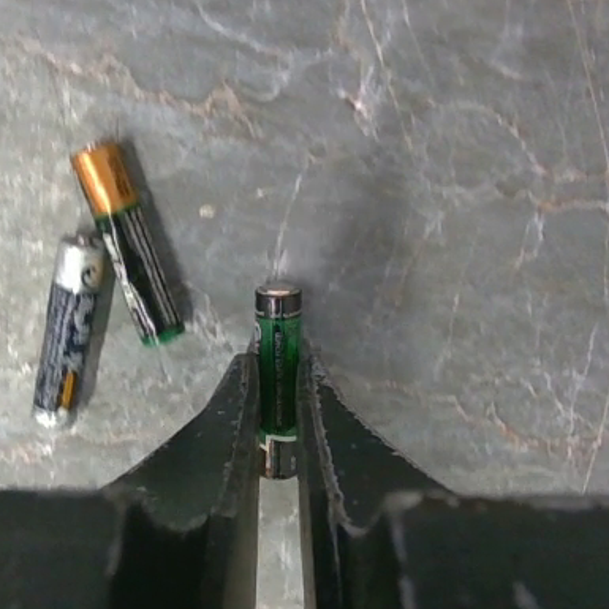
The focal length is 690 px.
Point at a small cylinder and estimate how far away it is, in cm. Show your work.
Location: (97, 162)
Opposite edges: (93, 146), (165, 342)
Size in the image = sqrt((165 - 93)^2 + (342 - 146)^2) = 209 px
Physical size ≈ 4.2 cm
Distance from the camera = focal length * physical size / size in the image = 690 * 4.2 / 209 = 13.9 cm
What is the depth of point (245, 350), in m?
0.153
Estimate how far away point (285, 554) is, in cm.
16.7
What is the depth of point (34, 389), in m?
0.149
